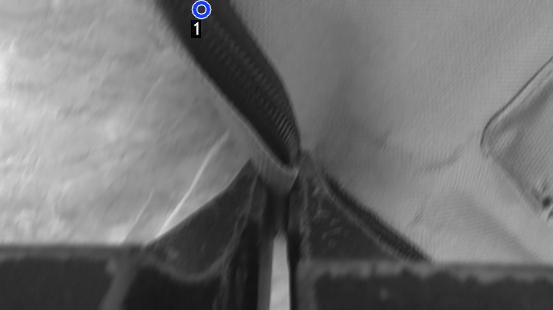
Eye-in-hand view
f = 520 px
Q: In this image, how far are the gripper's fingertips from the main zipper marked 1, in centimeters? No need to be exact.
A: I estimate 6 centimetres.
